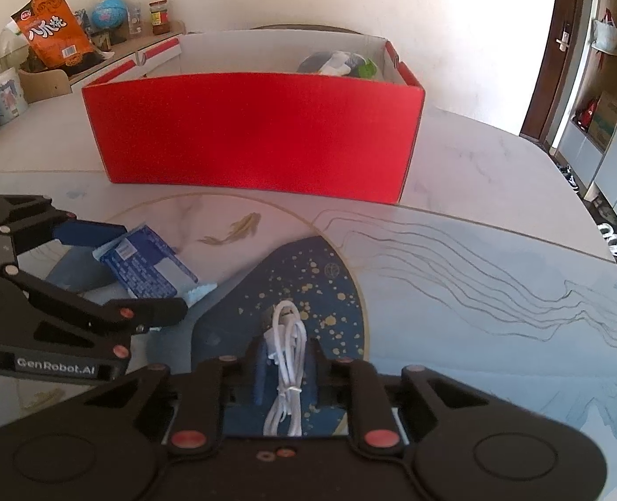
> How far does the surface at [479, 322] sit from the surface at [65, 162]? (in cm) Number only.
46.3
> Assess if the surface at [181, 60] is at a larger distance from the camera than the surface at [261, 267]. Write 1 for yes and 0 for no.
1
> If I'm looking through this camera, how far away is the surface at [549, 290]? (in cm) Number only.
21.9
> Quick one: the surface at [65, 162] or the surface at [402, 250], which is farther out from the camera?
surface at [65, 162]
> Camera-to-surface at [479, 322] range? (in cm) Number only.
19.7
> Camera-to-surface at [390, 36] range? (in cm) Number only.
87.9
